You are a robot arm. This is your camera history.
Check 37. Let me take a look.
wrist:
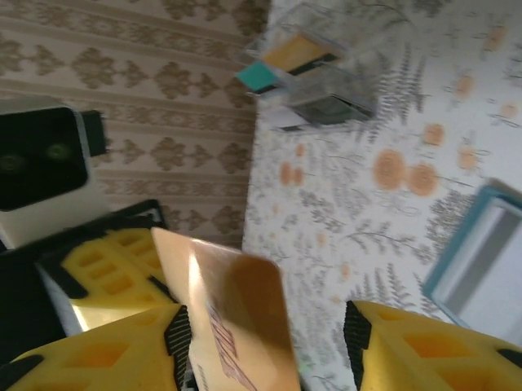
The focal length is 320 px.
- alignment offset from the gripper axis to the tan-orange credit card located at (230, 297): 10 millimetres to the left; 9 millimetres up
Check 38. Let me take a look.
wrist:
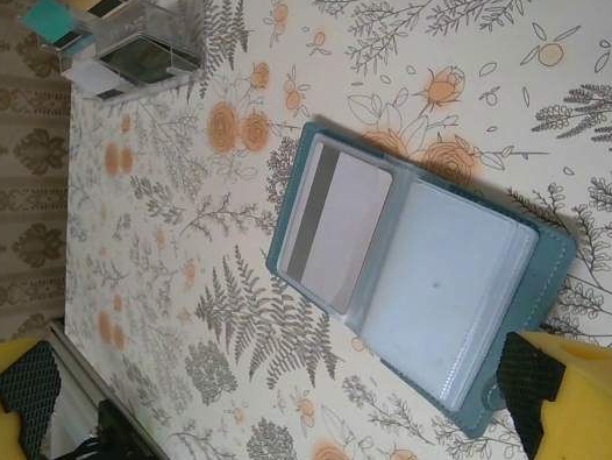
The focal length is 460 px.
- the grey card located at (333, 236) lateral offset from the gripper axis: 35 millimetres to the right
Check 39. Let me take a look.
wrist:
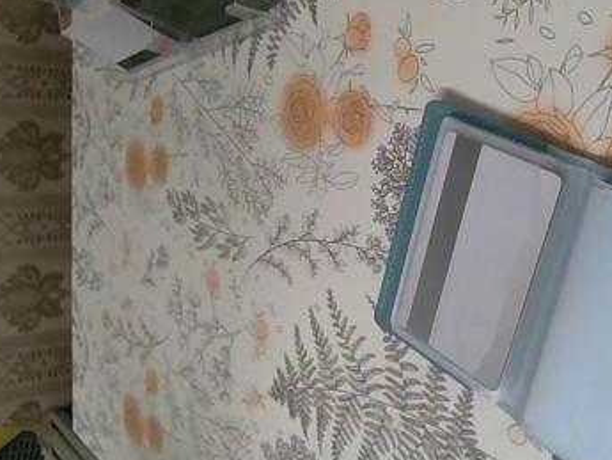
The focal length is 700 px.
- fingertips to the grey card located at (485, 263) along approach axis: 155 millimetres
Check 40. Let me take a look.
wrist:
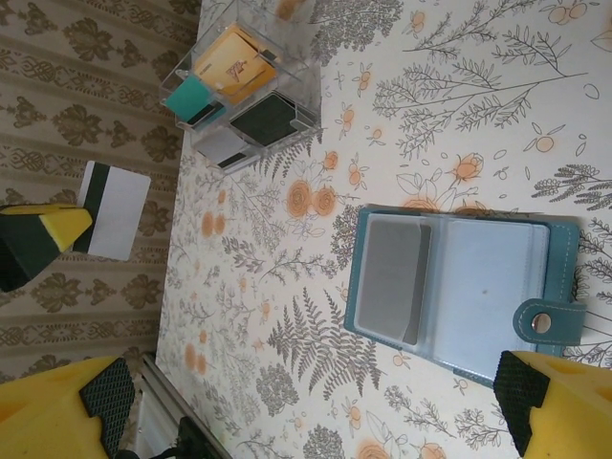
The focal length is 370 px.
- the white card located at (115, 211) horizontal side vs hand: Left
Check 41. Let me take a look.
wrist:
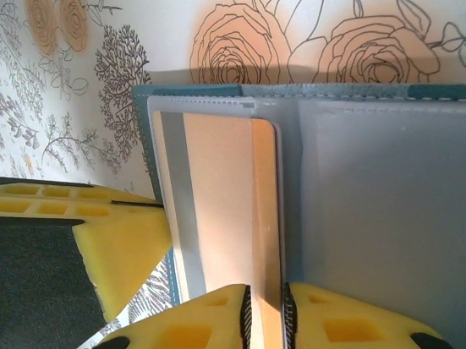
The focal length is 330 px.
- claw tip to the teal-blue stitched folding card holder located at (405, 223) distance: 46 millimetres
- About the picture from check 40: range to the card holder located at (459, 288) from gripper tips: 176 millimetres
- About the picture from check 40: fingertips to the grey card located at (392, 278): 198 millimetres
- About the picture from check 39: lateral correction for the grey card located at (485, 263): Right
